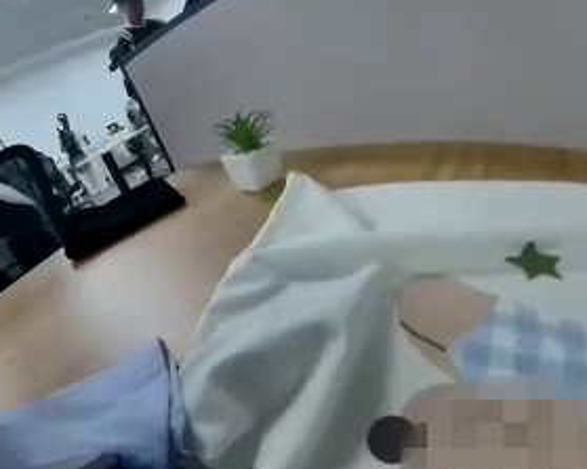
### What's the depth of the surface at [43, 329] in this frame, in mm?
218 mm

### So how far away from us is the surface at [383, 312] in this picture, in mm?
165 mm

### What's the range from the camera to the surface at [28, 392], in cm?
14.8 cm

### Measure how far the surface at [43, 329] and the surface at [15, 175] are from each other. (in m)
0.758 m

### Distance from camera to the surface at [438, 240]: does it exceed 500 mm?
no

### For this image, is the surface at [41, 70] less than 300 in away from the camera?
yes

